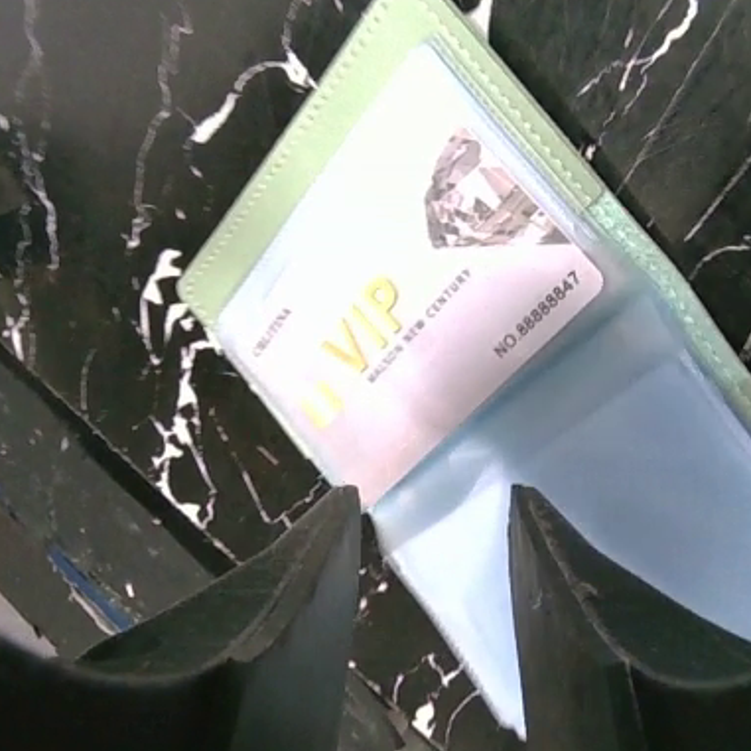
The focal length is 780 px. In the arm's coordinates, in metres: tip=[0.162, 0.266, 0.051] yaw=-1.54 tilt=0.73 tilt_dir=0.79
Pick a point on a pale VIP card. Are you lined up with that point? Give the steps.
Pale VIP card: pixel (440, 259)
Going straight down, the gripper lands at: (501, 454)
Gap right in the image ≈ -0.016 m
Gap up in the image ≈ 0.042 m
Image right, in the arm's axes = (cos(yaw), sin(yaw)) = (cos(-1.54), sin(-1.54)) = (0.031, -1.000)
Image up, in the arm's axes = (-sin(yaw), cos(yaw)) = (1.000, 0.031)
Move = gap right * image right + gap up * image up = -0.016 * (0.031, -1.000) + 0.042 * (1.000, 0.031) = (0.042, 0.017) m
Goal = tip + move = (0.162, 0.266) + (0.042, 0.017) = (0.204, 0.283) m
Distance to move = sqrt(0.042^2 + 0.017^2) = 0.045 m
Lined up (within 0.02 m)? 0.045 >= 0.02, so no
